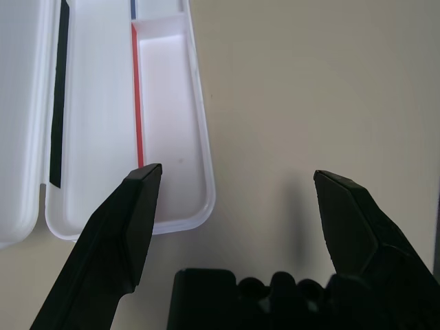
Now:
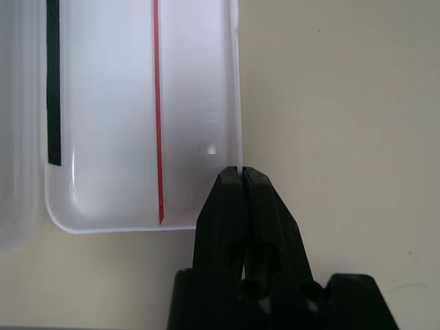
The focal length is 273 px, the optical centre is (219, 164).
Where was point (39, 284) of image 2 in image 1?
[16, 262]
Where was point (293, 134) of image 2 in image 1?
[269, 153]
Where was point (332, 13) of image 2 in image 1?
[309, 66]
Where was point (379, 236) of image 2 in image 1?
hidden
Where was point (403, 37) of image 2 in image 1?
[364, 91]
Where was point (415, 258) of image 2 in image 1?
hidden
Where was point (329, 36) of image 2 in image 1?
[306, 83]
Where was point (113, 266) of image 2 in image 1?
hidden
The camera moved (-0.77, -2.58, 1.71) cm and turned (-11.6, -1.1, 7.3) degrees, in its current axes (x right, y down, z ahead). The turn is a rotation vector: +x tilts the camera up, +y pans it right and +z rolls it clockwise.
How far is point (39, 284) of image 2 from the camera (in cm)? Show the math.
Same point in image 1: (16, 262)
Lens distortion: small
Corrected for the turn = (16, 262) rotated by (11.6, 1.1, -7.3) degrees = (45, 225)
Shift in y = 225 - 284 = -59 px
Pixels from centre = 225 - 164 = 61 px
Depth = (focal length * move down - pixels from centre * move ahead) / shift = (273 * (-2.58) - 61 * 1.71) / (-59) = (-704.34 - 104.31) / (-59) = -808.65 / (-59) = 13.7 cm
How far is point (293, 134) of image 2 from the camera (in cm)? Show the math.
Same point in image 1: (269, 153)
Lens distortion: small
Corrected for the turn = (269, 153) rotated by (11.6, 1.1, -7.3) degrees = (271, 89)
Shift in y = 89 - 134 = -45 px
Pixels from centre = 89 - 164 = -75 px
Depth = (focal length * move down - pixels from centre * move ahead) / shift = (273 * (-2.58) - (-75) * 1.71) / (-45) = (-704.34 - (-128.25)) / (-45) = -576.09 / (-45) = 12.8 cm
